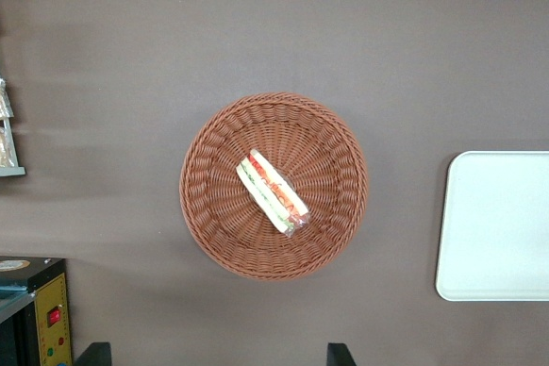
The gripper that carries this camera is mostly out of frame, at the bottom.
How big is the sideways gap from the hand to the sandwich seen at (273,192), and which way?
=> 4.8 centimetres to the right
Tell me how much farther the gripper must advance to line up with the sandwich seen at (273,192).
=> 38.1 centimetres
